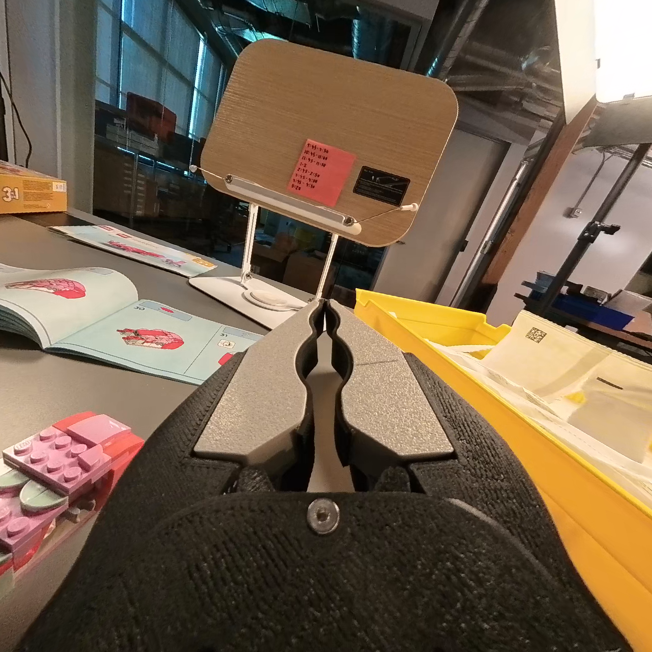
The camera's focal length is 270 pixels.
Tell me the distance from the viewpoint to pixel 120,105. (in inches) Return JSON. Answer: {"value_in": 128}
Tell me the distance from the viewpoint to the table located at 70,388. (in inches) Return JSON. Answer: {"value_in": 8}
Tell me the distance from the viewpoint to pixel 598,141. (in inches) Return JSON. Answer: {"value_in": 21}
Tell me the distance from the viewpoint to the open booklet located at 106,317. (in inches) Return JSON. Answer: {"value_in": 11}
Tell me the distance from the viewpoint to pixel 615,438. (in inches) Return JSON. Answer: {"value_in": 7}
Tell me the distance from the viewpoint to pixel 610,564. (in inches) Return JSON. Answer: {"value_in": 4}
